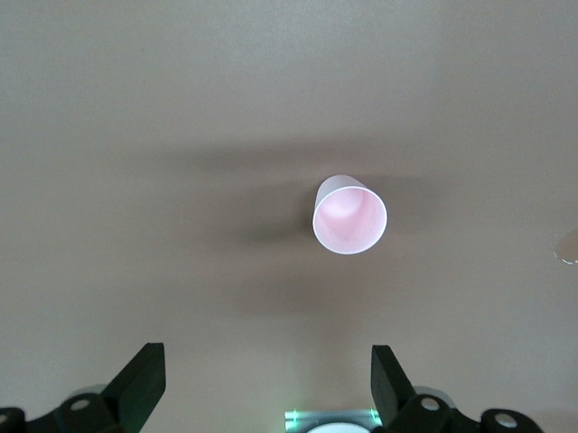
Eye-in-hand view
Along the line the hand is pointing, how far ahead of the fingertips does the pink cup lie? Answer in cm. Round it. Answer in JSON.
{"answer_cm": 28}

Please state the horizontal and vertical adjustment that aligns the gripper's axis with the pink cup. Answer in cm. Round it. Answer in JSON. Use signs: + is right and down.
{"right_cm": 8, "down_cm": -4}

